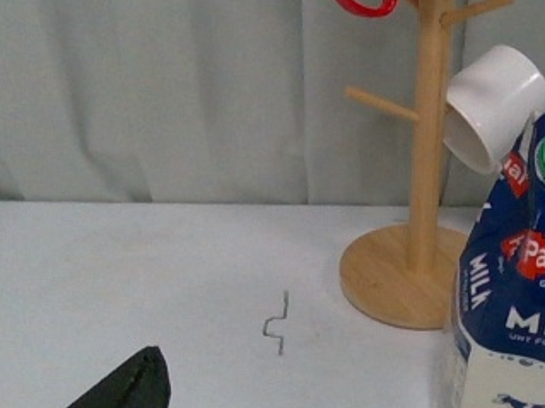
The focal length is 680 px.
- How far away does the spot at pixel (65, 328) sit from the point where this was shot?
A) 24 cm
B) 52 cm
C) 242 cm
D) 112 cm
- B
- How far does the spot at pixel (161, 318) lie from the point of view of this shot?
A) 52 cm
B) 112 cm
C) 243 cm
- A
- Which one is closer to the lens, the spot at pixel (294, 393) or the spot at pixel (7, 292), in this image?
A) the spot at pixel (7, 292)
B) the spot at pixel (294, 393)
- B
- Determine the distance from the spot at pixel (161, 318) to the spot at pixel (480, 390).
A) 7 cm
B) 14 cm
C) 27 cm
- C
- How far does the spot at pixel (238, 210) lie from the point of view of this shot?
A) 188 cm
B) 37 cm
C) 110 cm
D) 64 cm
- D
